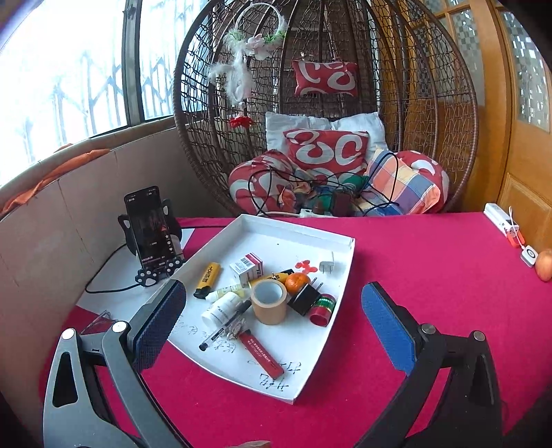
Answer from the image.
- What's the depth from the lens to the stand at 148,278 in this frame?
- From the viewpoint of this photo, the stand at 148,278 is 32.3 cm away.
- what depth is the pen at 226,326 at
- In this image, the depth of the pen at 226,326 is roughly 24.2 cm.
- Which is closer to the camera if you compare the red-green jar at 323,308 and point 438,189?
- Of the red-green jar at 323,308 and point 438,189, the shallower in depth is the red-green jar at 323,308.
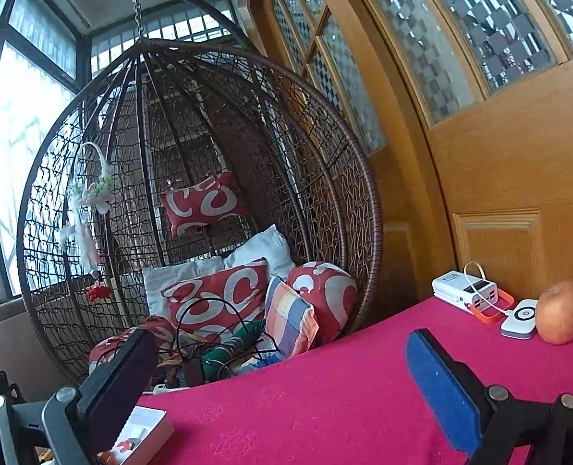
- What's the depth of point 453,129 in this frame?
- From the viewpoint of this photo, point 453,129 is 49.6 cm away.
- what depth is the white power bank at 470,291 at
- In this image, the depth of the white power bank at 470,291 is roughly 45.0 cm.
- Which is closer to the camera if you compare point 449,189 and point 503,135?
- Of point 449,189 and point 503,135, the shallower in depth is point 503,135.
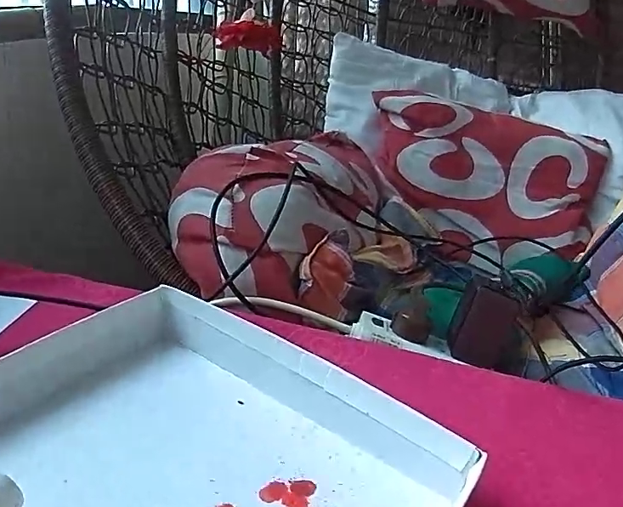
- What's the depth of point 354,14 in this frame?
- From the viewpoint of this photo, point 354,14 is 88.1 cm away.
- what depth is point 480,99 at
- In this image, the depth of point 480,99 is roughly 86.4 cm.
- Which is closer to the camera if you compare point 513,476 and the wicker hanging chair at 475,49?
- Of point 513,476 and the wicker hanging chair at 475,49, the shallower in depth is point 513,476.
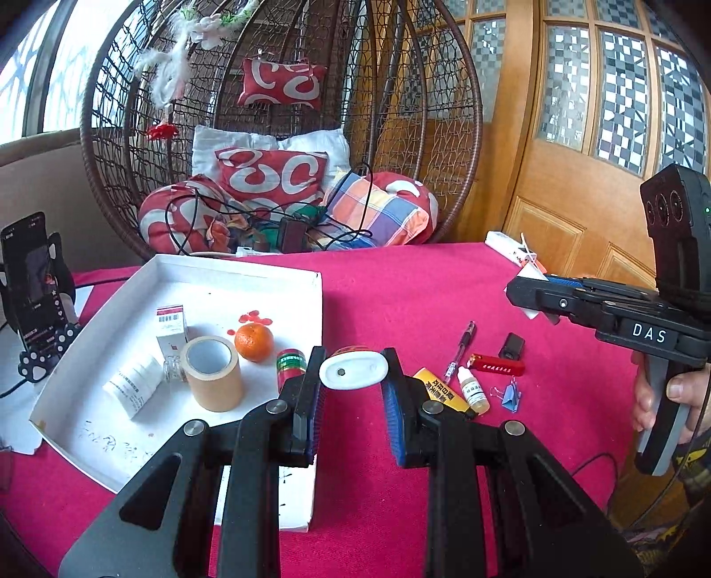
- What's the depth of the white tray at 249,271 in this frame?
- From the viewpoint of this photo, the white tray at 249,271 is 35.1 cm away.
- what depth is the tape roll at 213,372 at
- In this image, the depth of the tape roll at 213,372 is roughly 19.7 cm.
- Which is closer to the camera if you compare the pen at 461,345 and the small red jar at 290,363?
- Of the pen at 461,345 and the small red jar at 290,363, the shallower in depth is the small red jar.
